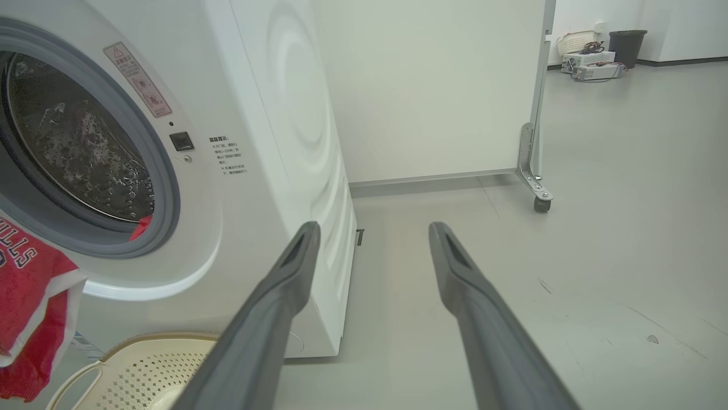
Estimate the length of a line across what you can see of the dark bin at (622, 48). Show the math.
Real size ~ 28.7 cm
Edge pixels: (609, 48), (639, 49)
Size in pixels = sqrt((639 - 609)**2 + (49 - 48)**2) = 30 px
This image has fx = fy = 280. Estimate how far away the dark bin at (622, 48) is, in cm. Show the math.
Depth = focal length * real size / size in pixels = 280 * 28.7 / 30 = 267.9 cm
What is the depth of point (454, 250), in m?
0.10
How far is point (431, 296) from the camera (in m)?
0.67
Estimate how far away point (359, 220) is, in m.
1.02
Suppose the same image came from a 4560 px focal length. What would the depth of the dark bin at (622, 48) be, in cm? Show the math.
Depth = focal length * real size / size in pixels = 4560 * 28.7 / 30 = 4362.4 cm
